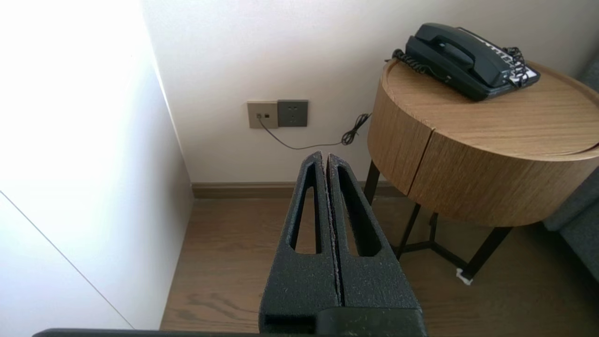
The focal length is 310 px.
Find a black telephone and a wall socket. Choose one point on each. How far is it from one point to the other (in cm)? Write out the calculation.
Black telephone: at (483, 69), depth ≈ 53.0 cm
Wall socket: at (263, 109), depth ≈ 90.7 cm
Offset across the image ≈ 43.3 cm
Depth offset = 90.7 − 53.0 = 37.7 cm
Straight-line distance = √(offset across the image² + depth offset²) = √(43.3² + 37.7²) = 57.4 cm
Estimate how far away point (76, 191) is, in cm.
51.2
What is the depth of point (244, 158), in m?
1.05
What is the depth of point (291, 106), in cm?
90.2
